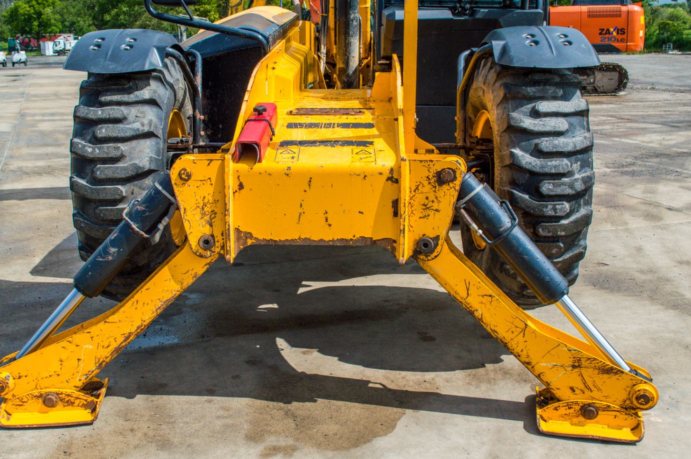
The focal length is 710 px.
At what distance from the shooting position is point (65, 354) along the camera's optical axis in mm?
3097

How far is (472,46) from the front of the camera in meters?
5.05

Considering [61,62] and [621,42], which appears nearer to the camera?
[621,42]

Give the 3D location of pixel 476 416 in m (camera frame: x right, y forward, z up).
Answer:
(0.59, 3.24, -0.84)

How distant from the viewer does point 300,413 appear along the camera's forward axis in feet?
10.7

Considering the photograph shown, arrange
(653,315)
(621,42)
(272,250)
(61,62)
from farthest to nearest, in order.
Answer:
(61,62), (621,42), (272,250), (653,315)

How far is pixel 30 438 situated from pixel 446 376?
6.47 feet

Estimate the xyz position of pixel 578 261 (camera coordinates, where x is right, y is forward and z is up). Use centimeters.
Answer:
(120, 371, -16)

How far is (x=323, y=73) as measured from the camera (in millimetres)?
5934

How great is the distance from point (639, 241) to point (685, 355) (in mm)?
2287

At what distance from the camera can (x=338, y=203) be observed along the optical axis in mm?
2931

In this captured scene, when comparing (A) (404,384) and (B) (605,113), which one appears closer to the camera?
(A) (404,384)

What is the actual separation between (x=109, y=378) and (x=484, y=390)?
6.14 feet

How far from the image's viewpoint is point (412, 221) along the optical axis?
2.94 metres

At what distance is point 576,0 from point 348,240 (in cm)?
1856

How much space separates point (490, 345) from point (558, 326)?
54cm

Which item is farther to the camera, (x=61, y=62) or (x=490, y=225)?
(x=61, y=62)

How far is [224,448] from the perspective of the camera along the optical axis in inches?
117

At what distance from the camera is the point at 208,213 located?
2970 millimetres

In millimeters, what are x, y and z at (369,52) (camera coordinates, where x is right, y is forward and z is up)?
(183, 5434, 1367)

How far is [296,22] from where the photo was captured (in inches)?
219

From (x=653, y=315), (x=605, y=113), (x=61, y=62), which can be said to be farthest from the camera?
(x=61, y=62)

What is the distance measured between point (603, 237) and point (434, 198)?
12.2 ft
